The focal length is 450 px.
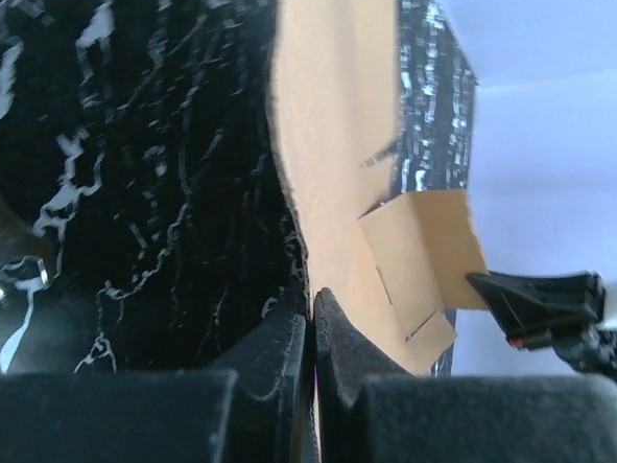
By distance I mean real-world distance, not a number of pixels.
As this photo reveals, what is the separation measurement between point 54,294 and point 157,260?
6.5 centimetres

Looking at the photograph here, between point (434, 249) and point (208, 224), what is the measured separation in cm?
29.0

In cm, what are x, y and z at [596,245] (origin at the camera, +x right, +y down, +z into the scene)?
(48.8, 2.3, 74.8)

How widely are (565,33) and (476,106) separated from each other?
7.90 inches

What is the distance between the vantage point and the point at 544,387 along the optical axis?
1.27 inches

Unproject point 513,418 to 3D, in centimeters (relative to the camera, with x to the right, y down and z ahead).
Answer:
(1.4, 1.3, 3.1)

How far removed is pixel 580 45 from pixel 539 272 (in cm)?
39.4

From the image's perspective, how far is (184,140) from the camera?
0.996 ft

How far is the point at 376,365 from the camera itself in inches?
3.19

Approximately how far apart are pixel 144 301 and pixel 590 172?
790mm

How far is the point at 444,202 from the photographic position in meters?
0.493

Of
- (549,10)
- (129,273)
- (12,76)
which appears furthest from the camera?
(549,10)

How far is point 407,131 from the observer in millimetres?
611

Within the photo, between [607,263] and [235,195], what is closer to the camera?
[235,195]

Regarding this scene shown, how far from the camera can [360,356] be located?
85 millimetres

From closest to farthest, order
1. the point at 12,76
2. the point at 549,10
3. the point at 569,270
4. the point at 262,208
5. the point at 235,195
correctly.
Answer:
the point at 12,76
the point at 235,195
the point at 262,208
the point at 549,10
the point at 569,270

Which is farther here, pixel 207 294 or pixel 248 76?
pixel 248 76

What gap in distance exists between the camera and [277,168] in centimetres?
38.2

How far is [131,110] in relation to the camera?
0.270 m

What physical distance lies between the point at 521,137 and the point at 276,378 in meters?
0.909

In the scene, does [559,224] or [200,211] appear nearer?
[200,211]

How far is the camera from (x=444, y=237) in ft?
1.657

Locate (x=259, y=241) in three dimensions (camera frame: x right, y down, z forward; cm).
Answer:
(-3.9, 0.9, 36.6)
